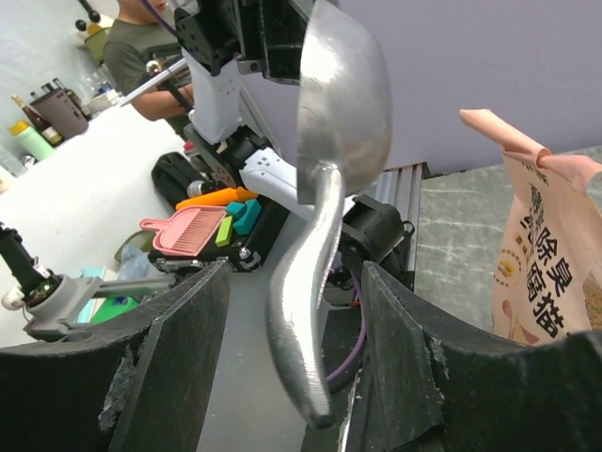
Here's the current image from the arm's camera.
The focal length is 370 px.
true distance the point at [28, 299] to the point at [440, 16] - 102.0 cm.
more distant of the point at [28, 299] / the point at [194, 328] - The point at [28, 299].
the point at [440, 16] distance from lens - 56.1 cm.
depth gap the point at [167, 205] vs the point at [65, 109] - 35.3 cm.
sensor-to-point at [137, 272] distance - 199.6 cm.
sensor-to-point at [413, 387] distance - 7.4 cm.
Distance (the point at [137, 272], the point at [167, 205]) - 68.3 cm.
